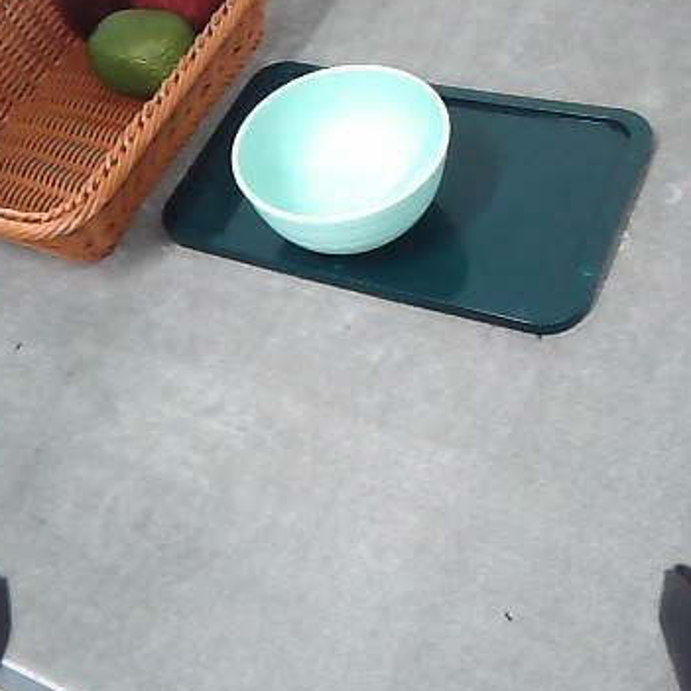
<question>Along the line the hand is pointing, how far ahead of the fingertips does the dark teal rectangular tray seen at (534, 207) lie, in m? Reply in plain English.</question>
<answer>In the gripper's forward direction, the gap from the tips to the dark teal rectangular tray seen at (534, 207) measures 0.401m.</answer>
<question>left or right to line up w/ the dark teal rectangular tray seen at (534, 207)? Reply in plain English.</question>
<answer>Relative to the end effector, the dark teal rectangular tray seen at (534, 207) falls on the right.</answer>
